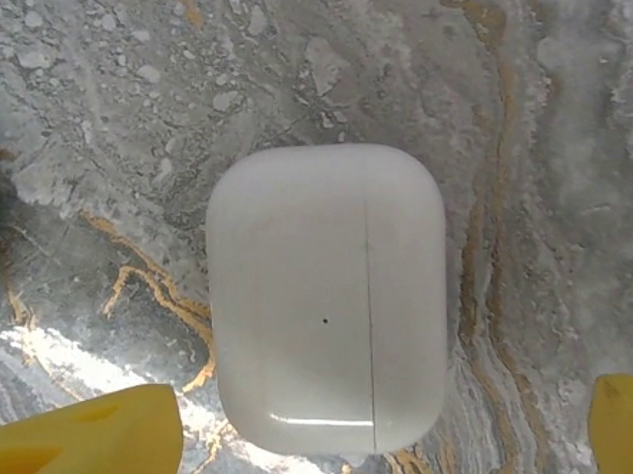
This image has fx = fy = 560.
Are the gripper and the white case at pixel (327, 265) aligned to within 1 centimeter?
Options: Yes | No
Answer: No
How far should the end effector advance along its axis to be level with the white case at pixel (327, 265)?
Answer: 0.013 meters
